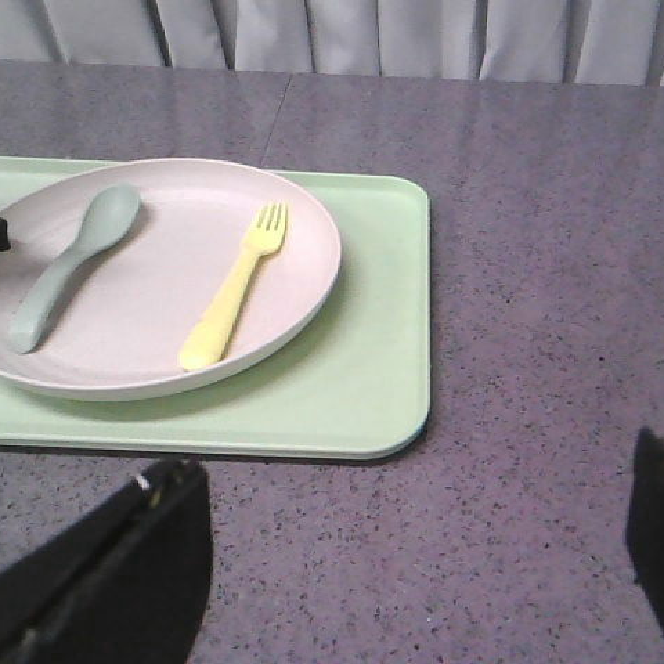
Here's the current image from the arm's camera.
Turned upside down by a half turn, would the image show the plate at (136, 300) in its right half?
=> yes
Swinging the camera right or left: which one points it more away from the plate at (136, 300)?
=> right
